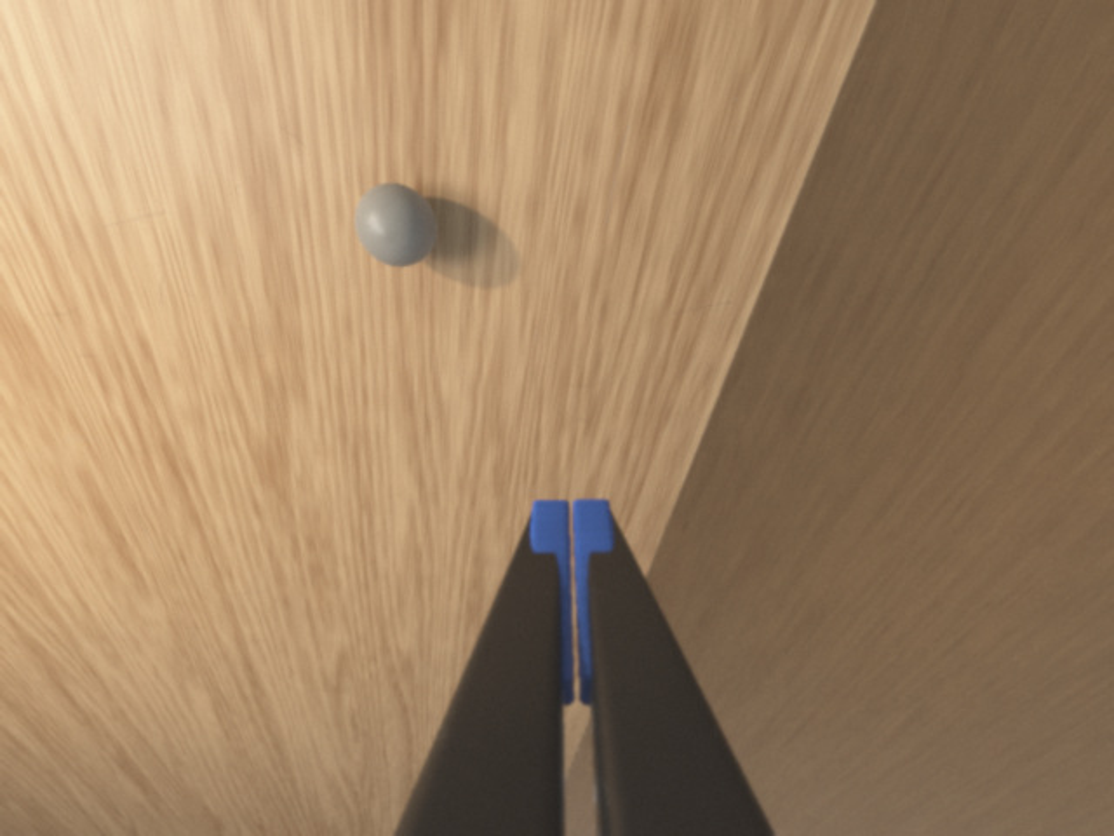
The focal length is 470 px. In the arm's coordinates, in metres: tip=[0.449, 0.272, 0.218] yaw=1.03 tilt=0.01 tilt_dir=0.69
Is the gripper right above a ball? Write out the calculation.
Ball: at (395, 225)
Where the gripper would land: (558, 250)
Error right in the image ~ -0.083 m
Error up in the image ~ 0.024 m
Image right, in the arm's axes = (cos(yaw), sin(yaw)) = (cos(1.03), sin(1.03)) = (0.515, 0.857)
Image up, in the arm's axes = (-sin(yaw), cos(yaw)) = (-0.857, 0.515)
Move = error right * image right + error up * image up = -0.083 * (0.515, 0.857) + 0.024 * (-0.857, 0.515) = (-0.063, -0.059) m
Goal = tip + move = (0.449, 0.272) + (-0.063, -0.059) = (0.386, 0.213) m
Length of the move = sqrt((-0.063)**2 + (-0.059)**2) = 0.086 m
Lined up (within 0.02 m)? 0.086 >= 0.02, so no
